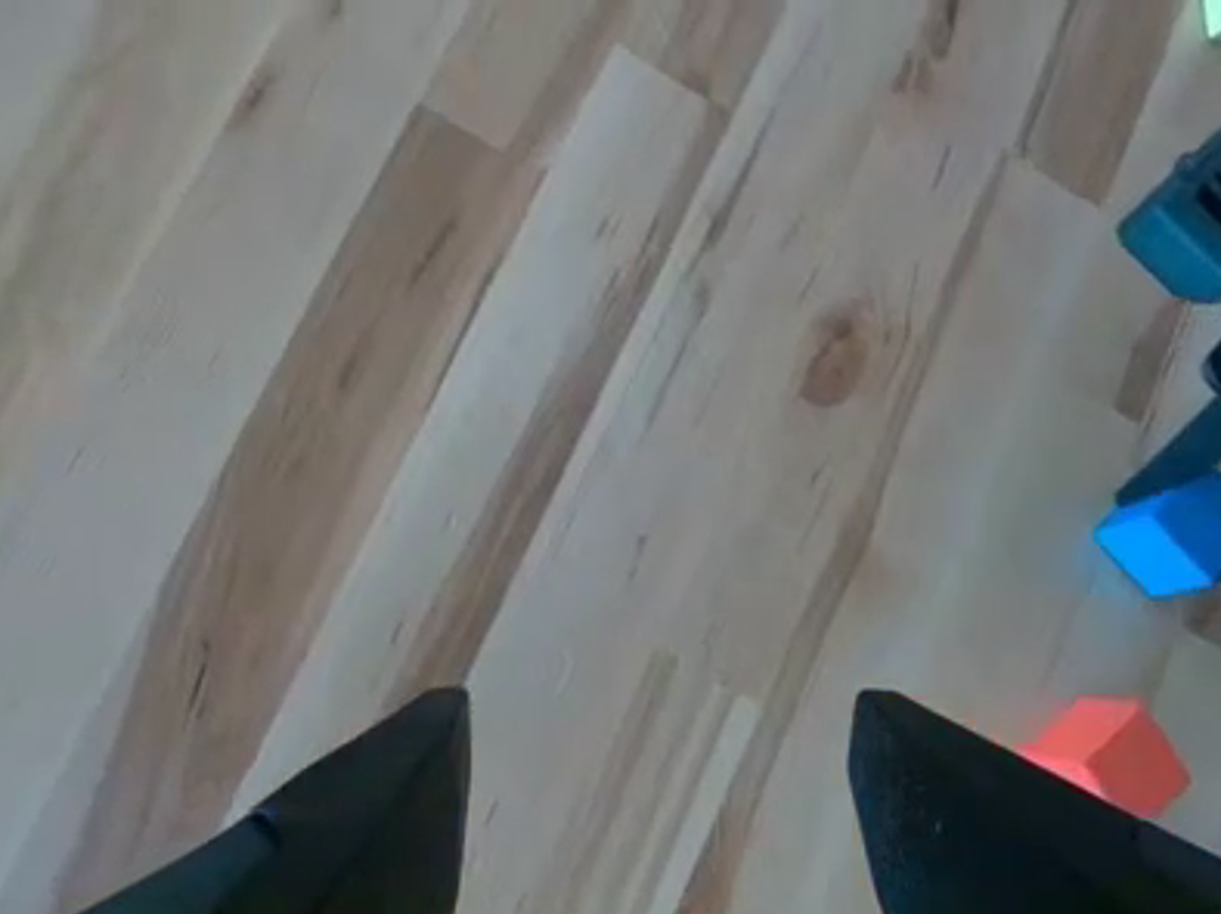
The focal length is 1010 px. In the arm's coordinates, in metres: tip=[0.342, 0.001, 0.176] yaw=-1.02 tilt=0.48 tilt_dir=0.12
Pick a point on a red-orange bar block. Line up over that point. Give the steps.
Red-orange bar block: pixel (1107, 748)
Spot straight below the gripper: (486, 689)
Gap right in the picture ~ 0.186 m
Gap up in the picture ~ -0.019 m
Picture right, in the arm's axes = (cos(yaw), sin(yaw)) = (cos(-1.02), sin(-1.02)) = (0.523, -0.852)
Picture up, in the arm's axes = (-sin(yaw), cos(yaw)) = (0.852, 0.523)
Move = gap right * picture right + gap up * picture up = 0.186 * (0.523, -0.852) + (-0.019) * (0.852, 0.523) = (0.081, -0.168) m
Goal = tip + move = (0.342, 0.001) + (0.081, -0.168) = (0.423, -0.167) m
Distance to move = sqrt(0.081**2 + (-0.168)**2) = 0.187 m
Lined up before the move (within 0.02 m)? 0.187 >= 0.02, so no
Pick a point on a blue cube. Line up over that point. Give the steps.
Blue cube: pixel (1176, 537)
Spot straight below the gripper: (486, 689)
Gap right in the picture ~ 0.212 m
Gap up in the picture ~ 0.045 m
Picture right, in the arm's axes = (cos(yaw), sin(yaw)) = (cos(-1.02), sin(-1.02)) = (0.523, -0.852)
Picture up, in the arm's axes = (-sin(yaw), cos(yaw)) = (0.852, 0.523)
Move = gap right * picture right + gap up * picture up = 0.212 * (0.523, -0.852) + 0.045 * (0.852, 0.523) = (0.149, -0.157) m
Goal = tip + move = (0.342, 0.001) + (0.149, -0.157) = (0.491, -0.156) m
Distance to move = sqrt(0.149**2 + (-0.157)**2) = 0.216 m
Lined up before the move (within 0.02 m)? 0.216 >= 0.02, so no
